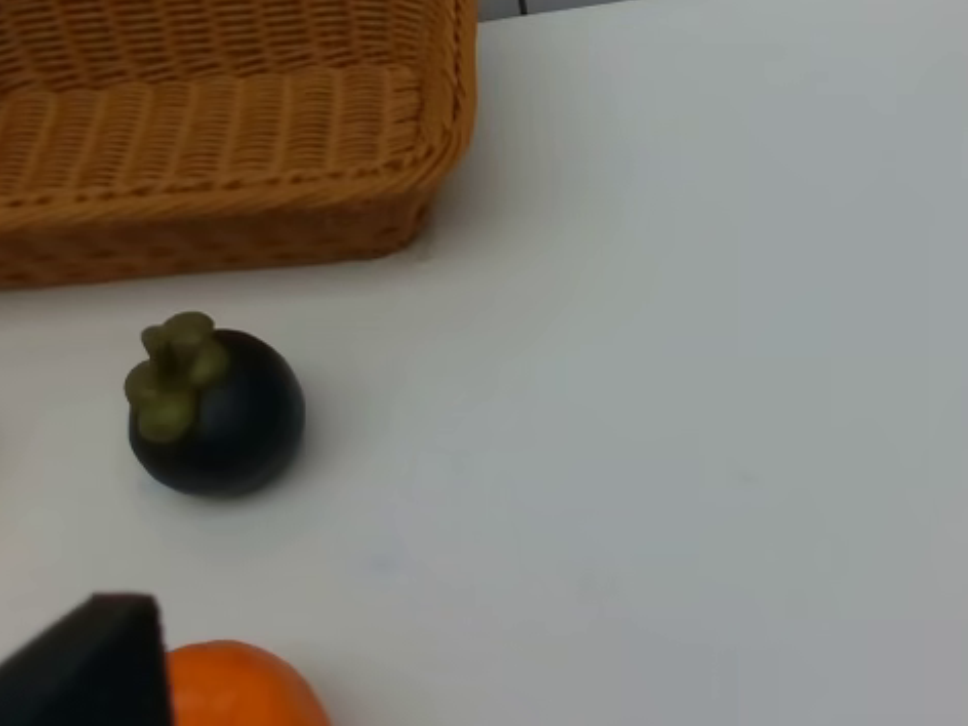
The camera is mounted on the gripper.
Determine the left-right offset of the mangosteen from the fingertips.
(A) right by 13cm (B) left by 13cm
(B)
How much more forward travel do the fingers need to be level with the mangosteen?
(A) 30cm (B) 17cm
(A)
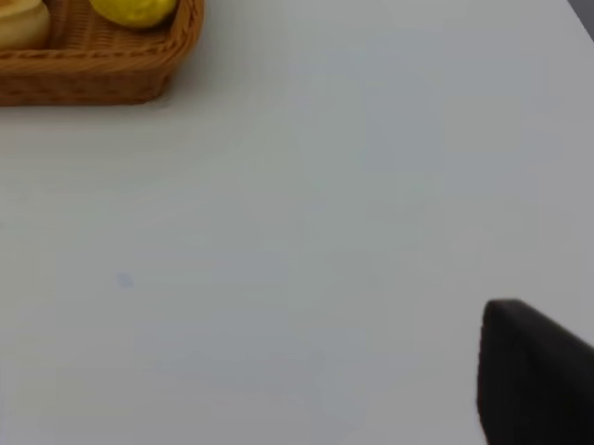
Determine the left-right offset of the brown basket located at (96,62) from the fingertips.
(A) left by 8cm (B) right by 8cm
(A)
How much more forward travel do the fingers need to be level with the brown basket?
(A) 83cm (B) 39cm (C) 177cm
(B)
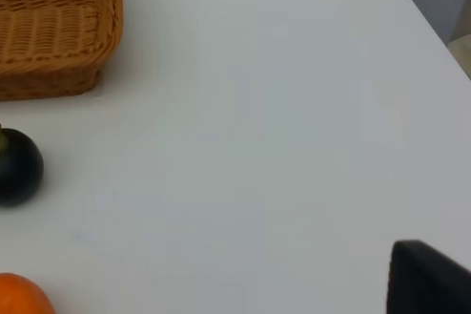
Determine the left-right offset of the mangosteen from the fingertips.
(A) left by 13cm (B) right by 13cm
(A)
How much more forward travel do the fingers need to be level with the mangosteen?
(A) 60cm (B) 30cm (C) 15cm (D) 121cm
(B)
